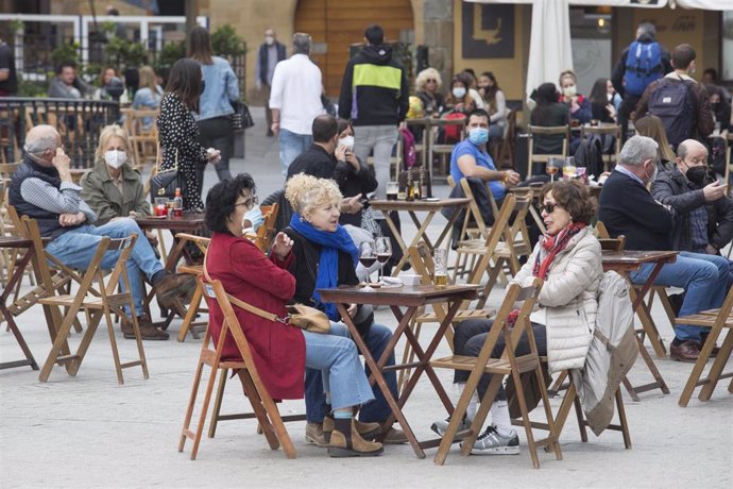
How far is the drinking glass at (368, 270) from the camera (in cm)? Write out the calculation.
Edges: (363, 241), (369, 281)
Physical size ~ 18.7 cm
Size in the image = sqrt((369 - 363)**2 + (281 - 241)**2) = 40 px
Focal length ~ 3030 px
Depth = focal length * physical size / size in the image = 3030 * 18.7 / 40 = 1416.5 cm
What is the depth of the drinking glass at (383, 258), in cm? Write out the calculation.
Edges: (382, 236), (386, 275)
Physical size ~ 18.8 cm
Size in the image = sqrt((386 - 382)**2 + (275 - 236)**2) = 39 px
Depth = focal length * physical size / size in the image = 3030 * 18.8 / 39 = 1460.6 cm
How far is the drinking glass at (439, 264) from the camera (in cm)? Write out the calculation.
Edges: (438, 247), (441, 286)
Physical size ~ 17.8 cm
Size in the image = sqrt((441 - 438)**2 + (286 - 247)**2) = 39 px
Depth = focal length * physical size / size in the image = 3030 * 17.8 / 39 = 1382.9 cm
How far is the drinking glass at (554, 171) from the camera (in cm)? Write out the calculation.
Edges: (553, 157), (553, 181)
Physical size ~ 18.5 cm
Size in the image = 181 - 157 = 24 px
Depth = focal length * physical size / size in the image = 3030 * 18.5 / 24 = 2335.6 cm
